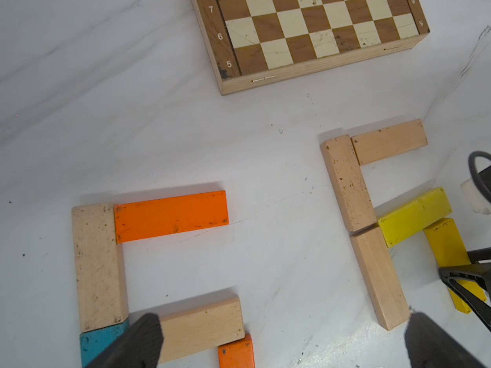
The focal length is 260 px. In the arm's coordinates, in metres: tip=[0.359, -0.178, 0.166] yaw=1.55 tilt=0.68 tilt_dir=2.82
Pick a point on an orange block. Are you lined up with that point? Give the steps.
Orange block: pixel (143, 219)
Spot straight below the gripper: (247, 269)
Gap right in the image ≈ -0.087 m
Gap up in the image ≈ 0.042 m
Image right, in the arm's axes = (cos(yaw), sin(yaw)) = (cos(1.55), sin(1.55)) = (0.021, 1.000)
Image up, in the arm's axes = (-sin(yaw), cos(yaw)) = (-1.000, 0.021)
Move = gap right × image right + gap up × image up = -0.087 × (0.021, 1.000) + 0.042 × (-1.000, 0.021) = (-0.044, -0.086) m
Target = tip + move = (0.359, -0.178) + (-0.044, -0.086) = (0.315, -0.264) m
Length of the move = √((-0.044)² + (-0.086)²) = 0.097 m
Lined up (within 0.02 m)? 0.097 ≥ 0.02, so no
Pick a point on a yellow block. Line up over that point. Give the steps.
Yellow block: pixel (428, 208)
Spot straight below the gripper: (247, 269)
Gap right in the image ≈ 0.190 m
Gap up in the image ≈ 0.054 m
Image right, in the arm's axes = (cos(yaw), sin(yaw)) = (cos(1.55), sin(1.55)) = (0.021, 1.000)
Image up, in the arm's axes = (-sin(yaw), cos(yaw)) = (-1.000, 0.021)
Move = gap right × image right + gap up × image up = 0.190 × (0.021, 1.000) + 0.054 × (-1.000, 0.021) = (-0.050, 0.191) m
Target = tip + move = (0.359, -0.178) + (-0.050, 0.191) = (0.309, 0.013) m
Length of the move = √((-0.050)² + 0.191²) = 0.197 m
Already lined up (within 0.02 m)? 0.197 ≥ 0.02, so no
